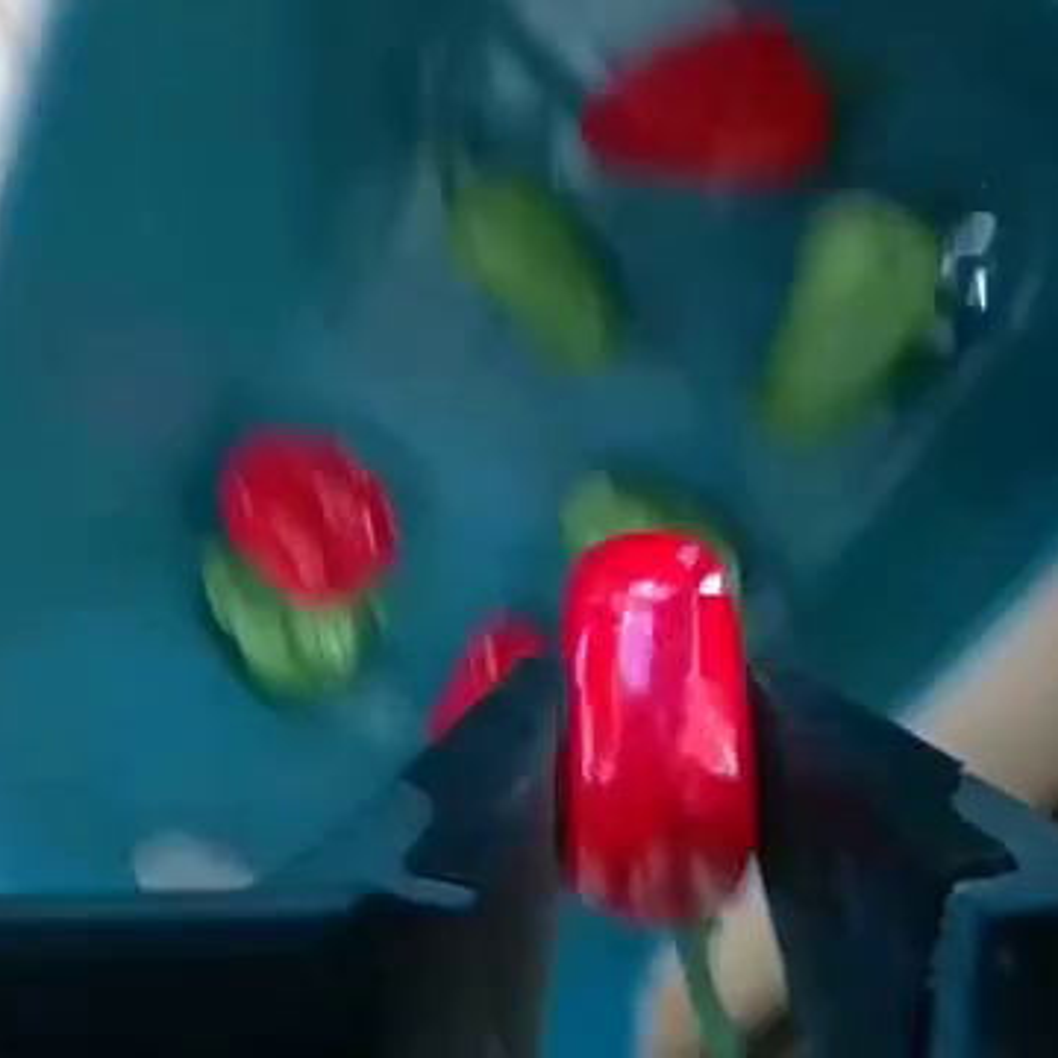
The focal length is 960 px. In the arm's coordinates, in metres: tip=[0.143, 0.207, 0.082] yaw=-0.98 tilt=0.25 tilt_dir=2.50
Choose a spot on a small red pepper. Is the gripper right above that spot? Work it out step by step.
Small red pepper: at (653, 706)
Going straight down, the gripper lands at: (669, 694)
Offset right in the picture ≈ 0.000 m
Offset up in the picture ≈ 0.009 m
Picture right, in the arm's axes = (cos(yaw), sin(yaw)) = (cos(-0.98), sin(-0.98)) = (0.557, -0.830)
Picture up, in the arm's axes = (-sin(yaw), cos(yaw)) = (0.830, 0.557)
Move = offset right × picture right + offset up × picture up = 0.000 × (0.557, -0.830) + 0.009 × (0.830, 0.557) = (0.007, 0.005) m
Goal = tip + move = (0.143, 0.207) + (0.007, 0.005) = (0.150, 0.212) m
Length of the move = √(0.007² + 0.005²) = 0.009 m
Lined up (within 0.02 m)? 0.009 < 0.02, so yes
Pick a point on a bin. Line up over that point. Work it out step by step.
Bin: at (148, 351)
Going straight down, the gripper lands at: (669, 694)
Offset right in the picture ≈ -0.099 m
Offset up in the picture ≈ 0.021 m
Picture right, in the arm's axes = (cos(yaw), sin(yaw)) = (cos(-0.98), sin(-0.98)) = (0.557, -0.830)
Picture up, in the arm's axes = (-sin(yaw), cos(yaw)) = (0.830, 0.557)
Move = offset right × picture right + offset up × picture up = -0.099 × (0.557, -0.830) + 0.021 × (0.830, 0.557) = (-0.038, 0.094) m
Goal = tip + move = (0.143, 0.207) + (-0.038, 0.094) = (0.105, 0.301) m
Length of the move = √((-0.038)² + 0.094²) = 0.101 m
Lined up to begin with (within 0.02 m)? 0.101 ≥ 0.02, so no
